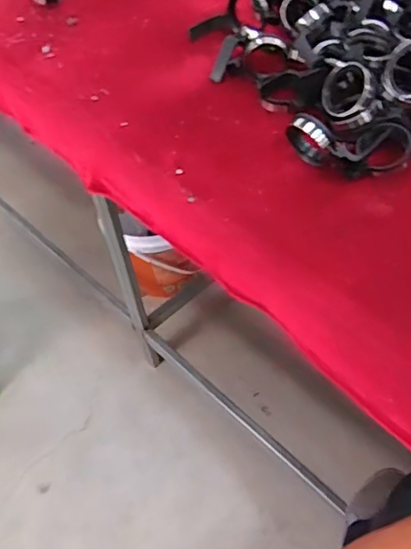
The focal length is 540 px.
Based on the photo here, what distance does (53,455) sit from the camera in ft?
3.812

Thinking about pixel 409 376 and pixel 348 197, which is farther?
pixel 348 197

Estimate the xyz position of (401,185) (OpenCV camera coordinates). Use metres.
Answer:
(0.258, -0.114, 0.686)

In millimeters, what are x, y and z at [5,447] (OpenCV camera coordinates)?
(-423, 378, 1181)

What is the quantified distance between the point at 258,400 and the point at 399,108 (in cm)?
71.7

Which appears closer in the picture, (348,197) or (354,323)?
(354,323)

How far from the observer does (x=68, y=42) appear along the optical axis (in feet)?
2.931

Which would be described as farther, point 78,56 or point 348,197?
point 78,56

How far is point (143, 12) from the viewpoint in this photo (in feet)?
3.068

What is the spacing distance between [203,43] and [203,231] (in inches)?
14.30

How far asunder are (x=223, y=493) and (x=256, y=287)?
1.947 ft

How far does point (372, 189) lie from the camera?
0.679 m

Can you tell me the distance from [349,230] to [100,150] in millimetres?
365

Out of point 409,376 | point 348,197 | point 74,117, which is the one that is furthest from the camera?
point 74,117

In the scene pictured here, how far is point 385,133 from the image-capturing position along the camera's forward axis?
668 mm

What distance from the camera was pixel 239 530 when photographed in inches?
40.44

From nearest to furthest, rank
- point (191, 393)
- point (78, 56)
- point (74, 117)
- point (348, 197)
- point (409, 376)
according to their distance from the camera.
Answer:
point (409, 376), point (348, 197), point (74, 117), point (78, 56), point (191, 393)

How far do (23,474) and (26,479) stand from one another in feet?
0.044

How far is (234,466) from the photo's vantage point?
3.659ft

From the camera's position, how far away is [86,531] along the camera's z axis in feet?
3.494

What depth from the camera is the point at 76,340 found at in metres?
1.302

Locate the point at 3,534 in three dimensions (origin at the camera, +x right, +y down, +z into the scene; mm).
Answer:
(-395, 519, 1075)

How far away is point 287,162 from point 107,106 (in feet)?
0.876
